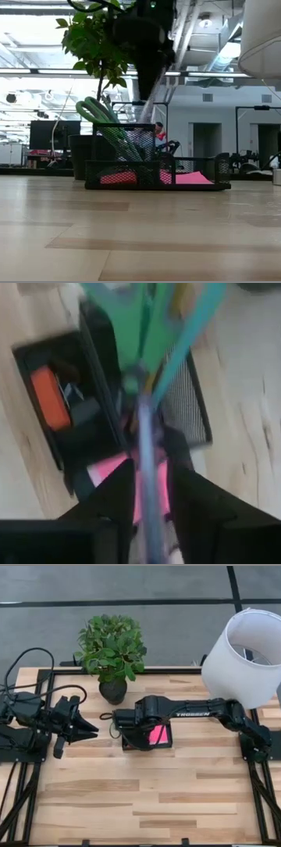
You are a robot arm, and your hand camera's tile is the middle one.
Q: Is the separation between the spot at 24,456 and the camera under 5.9 inches?
A: no
Q: Give the depth of the spot at 181,305 relative to the camera. [inches] No need to be exact. Write numbers in words.
A: five inches
Q: How far away does the spot at 49,312 sit from the point where this was shot, in inches? No need to be exact. Write numbers in words.
A: nine inches
Q: Checking: how far is the spot at 138,353 from the spot at 278,378, in inches? No need to be exact. Write numbers in words.
A: eight inches
